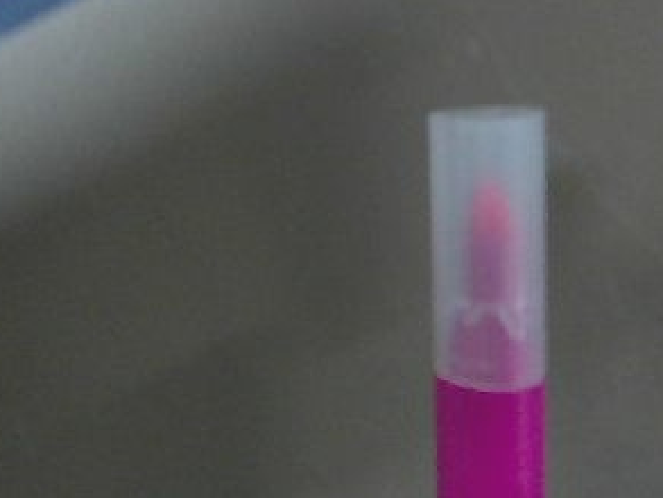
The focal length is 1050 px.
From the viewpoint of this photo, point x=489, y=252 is 14.0 centimetres away.
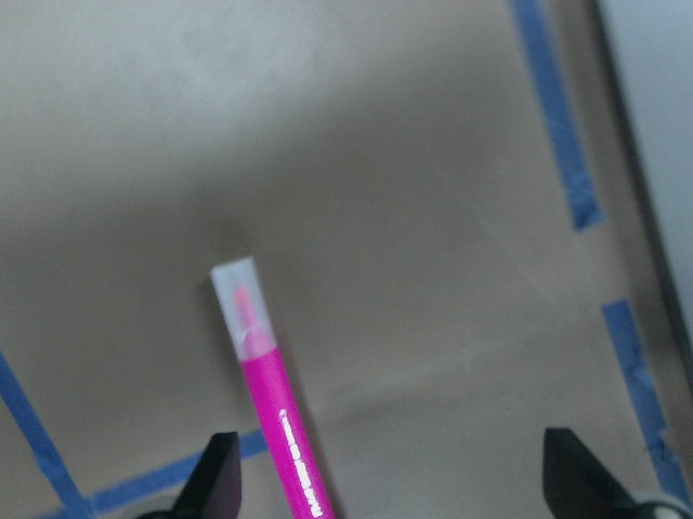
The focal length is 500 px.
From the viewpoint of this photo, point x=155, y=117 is 18.7 centimetres away.
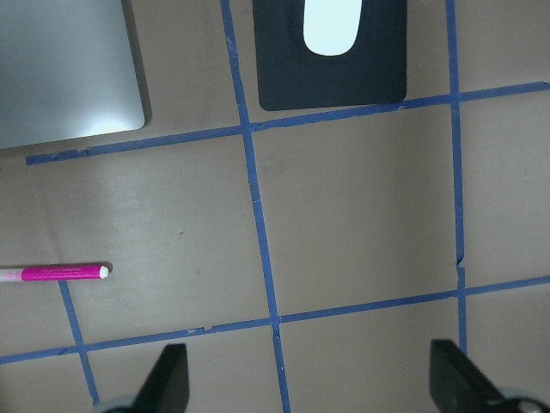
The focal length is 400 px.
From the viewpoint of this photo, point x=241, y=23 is 42.4 centimetres away.
